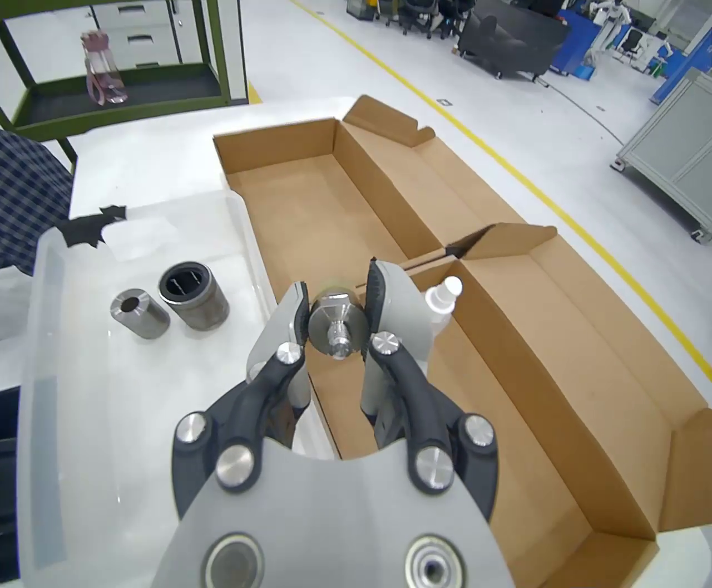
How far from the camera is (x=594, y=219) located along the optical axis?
1672 mm

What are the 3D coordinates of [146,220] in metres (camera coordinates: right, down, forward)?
(-0.217, -0.066, 0.278)

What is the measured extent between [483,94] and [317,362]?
3.310 metres

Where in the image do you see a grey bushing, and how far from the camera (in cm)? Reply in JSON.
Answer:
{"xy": [139, 312], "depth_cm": 26.2}

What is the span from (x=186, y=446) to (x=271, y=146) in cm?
47.8

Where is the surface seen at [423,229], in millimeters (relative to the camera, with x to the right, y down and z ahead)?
(99, -70, 351)

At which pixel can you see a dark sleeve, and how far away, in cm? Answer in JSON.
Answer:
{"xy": [193, 298], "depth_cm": 25.5}

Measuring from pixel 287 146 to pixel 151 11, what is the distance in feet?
5.569

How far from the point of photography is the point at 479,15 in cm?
274.9

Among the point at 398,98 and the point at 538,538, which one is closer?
the point at 538,538

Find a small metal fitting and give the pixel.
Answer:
(331, 319)

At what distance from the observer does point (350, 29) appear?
3085mm

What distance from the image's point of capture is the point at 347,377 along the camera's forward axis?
297mm

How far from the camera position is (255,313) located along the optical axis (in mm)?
330

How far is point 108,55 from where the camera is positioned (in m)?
0.778

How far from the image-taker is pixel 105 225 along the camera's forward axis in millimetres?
263

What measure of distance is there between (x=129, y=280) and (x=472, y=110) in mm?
2837

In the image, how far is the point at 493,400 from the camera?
30.1cm

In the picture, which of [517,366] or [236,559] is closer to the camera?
[236,559]

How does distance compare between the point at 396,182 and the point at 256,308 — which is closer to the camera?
the point at 256,308
